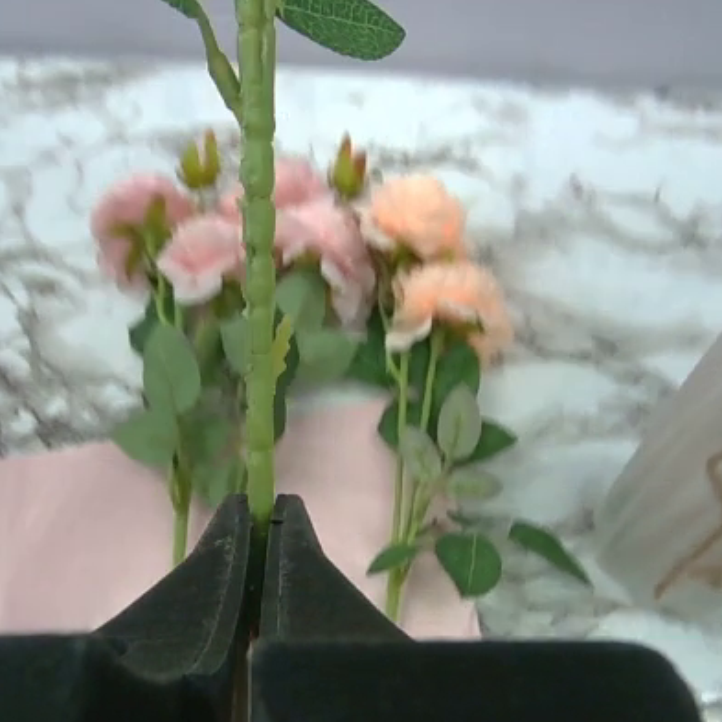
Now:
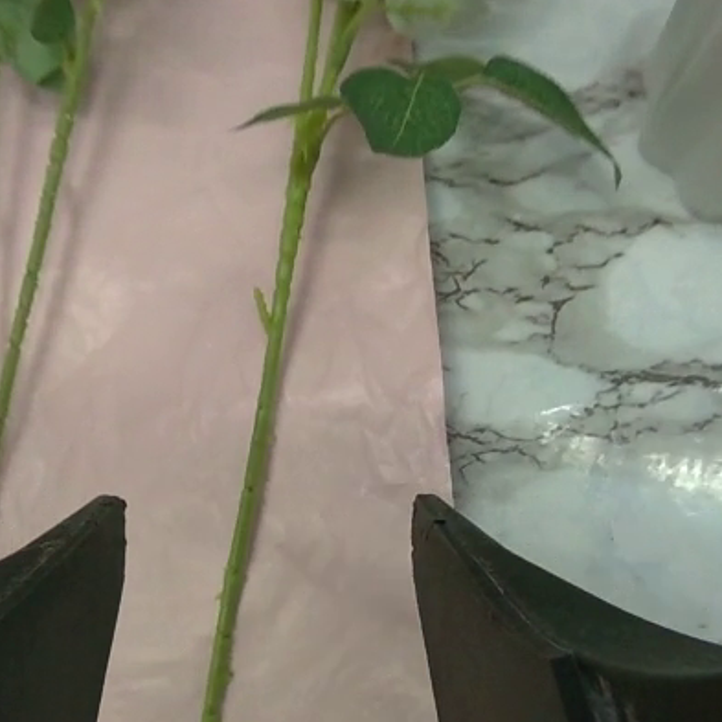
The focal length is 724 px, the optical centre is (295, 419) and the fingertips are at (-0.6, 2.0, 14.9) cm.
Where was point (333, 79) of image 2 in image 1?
[413, 528]
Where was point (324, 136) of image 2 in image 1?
[410, 563]
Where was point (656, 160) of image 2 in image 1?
[610, 571]
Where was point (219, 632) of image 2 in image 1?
out of view
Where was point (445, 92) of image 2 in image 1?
[491, 551]
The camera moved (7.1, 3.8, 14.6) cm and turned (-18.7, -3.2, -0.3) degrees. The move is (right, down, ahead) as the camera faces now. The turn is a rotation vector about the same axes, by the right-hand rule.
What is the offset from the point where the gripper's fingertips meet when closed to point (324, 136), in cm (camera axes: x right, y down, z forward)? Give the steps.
In image 1: (410, 563)
Lens distortion: small
Without the rotation = (410, 563) rotated by (18.7, 3.2, 0.3) degrees = (451, 325)
Parallax in y = 325 - 136 = 189 px
Pixels from centre = 325 - 419 = -94 px
Depth = (focal length · move down - pixels from centre · move ahead) / parallax = (724 · 3.8 - (-94) · 14.6) / 189 = (2751.2 - (-1372.4)) / 189 = 4123.6 / 189 = 21.8 cm
Right of the camera = (x - centre x) · depth / focal length = (324 - 295) · 21.8 / 724 = 0.9 cm
Down from the camera = (y - centre y) · depth / focal length = (136 - 419) · 21.8 / 724 = -8.5 cm
From the fingertips = (right, down, depth) - fingertips = (0.9, -8.5, 21.8) - (-0.6, 2.0, 14.9) = (1.5, -10.5, 6.9) cm
If I closed now, would that point be between the fingertips? no
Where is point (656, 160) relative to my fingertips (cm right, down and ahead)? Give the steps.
In image 1: (610, 571)
Lens distortion: small
Without the rotation = (610, 571) rotated by (18.7, 3.2, 0.3) degrees = (654, 335)
Parallax in y = 335 - 160 = 175 px
Pixels from centre = 335 - 419 = -84 px
Depth = (focal length · move down - pixels from centre · move ahead) / parallax = (724 · 3.8 - (-84) · 14.6) / 175 = (2751.2 - (-1226.4)) / 175 = 3977.6 / 175 = 22.7 cm
Right of the camera ≈ 11.5 cm
Down from the camera ≈ -8.2 cm
From the fingertips = (right, down, depth) - fingertips = (11.5, -8.2, 22.7) - (-0.6, 2.0, 14.9) = (12.1, -10.2, 7.8) cm
If I closed now, would that point be between the fingertips? no
